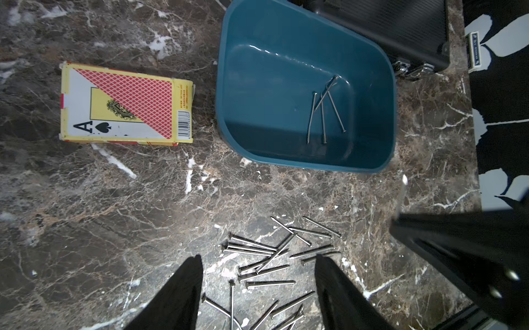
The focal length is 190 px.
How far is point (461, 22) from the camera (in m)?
0.474
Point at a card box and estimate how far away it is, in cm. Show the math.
Pixel: (126, 104)
Endpoints: (126, 142), (128, 72)
Apparent size = √((128 - 126)² + (142 - 72)²) = 70 px
Real size ≈ 6.5 cm
Depth = focal length · real size / apparent size = 190 · 6.5 / 70 = 17.6 cm
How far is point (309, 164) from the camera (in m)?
0.196
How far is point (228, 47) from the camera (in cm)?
23.1
